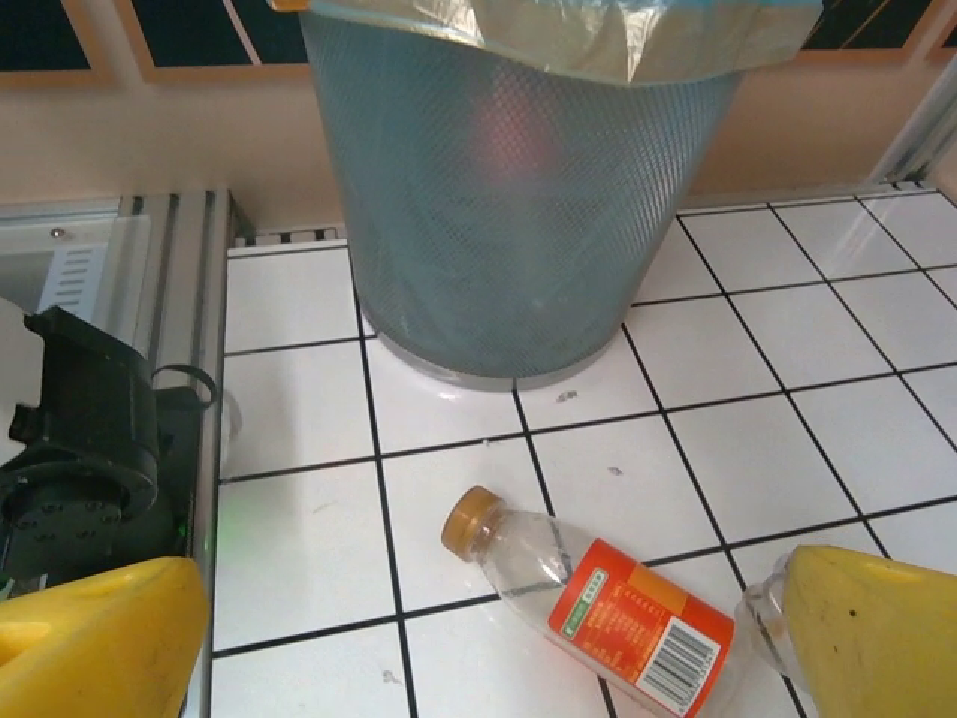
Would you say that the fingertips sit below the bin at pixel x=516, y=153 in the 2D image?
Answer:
yes
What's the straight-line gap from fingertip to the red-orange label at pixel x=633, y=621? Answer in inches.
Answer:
approx. 8.4 inches
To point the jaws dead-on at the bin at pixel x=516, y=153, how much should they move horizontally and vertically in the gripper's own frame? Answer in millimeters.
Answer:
right by 13 millimeters, then up by 41 millimeters
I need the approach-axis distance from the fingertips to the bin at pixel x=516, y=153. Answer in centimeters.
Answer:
approx. 19.4 centimeters
